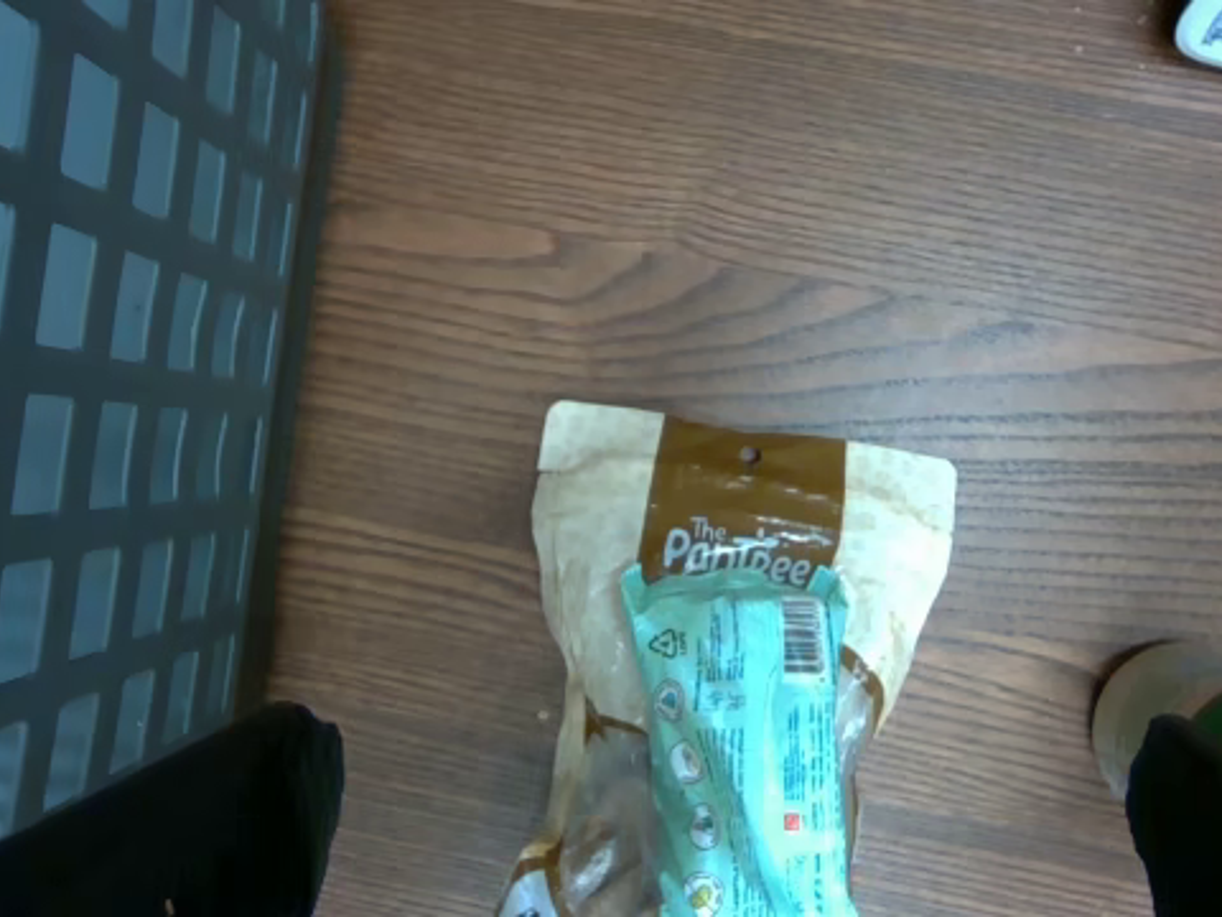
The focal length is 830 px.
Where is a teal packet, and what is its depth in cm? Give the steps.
Location: (737, 635)
Endpoints: (650, 744), (835, 738)
Apparent size = sqrt((835 - 650)^2 + (744 - 738)^2) = 185 px
True size: about 6.0 cm
Depth = focal length * true size / apparent size = 830 * 6.0 / 185 = 26.9 cm
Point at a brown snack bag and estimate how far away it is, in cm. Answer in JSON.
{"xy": [675, 495], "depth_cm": 29.2}
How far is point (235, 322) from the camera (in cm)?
24.4
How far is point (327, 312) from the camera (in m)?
0.318
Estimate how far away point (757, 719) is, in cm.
26.4
